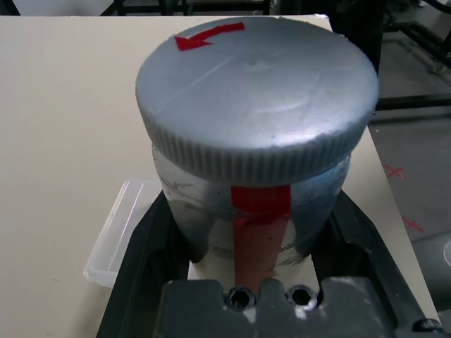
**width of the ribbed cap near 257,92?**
About 5.1 cm, judging by the image.

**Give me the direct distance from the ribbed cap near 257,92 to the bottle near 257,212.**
I get 2.7 cm.

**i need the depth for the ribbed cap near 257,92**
5.8 cm.

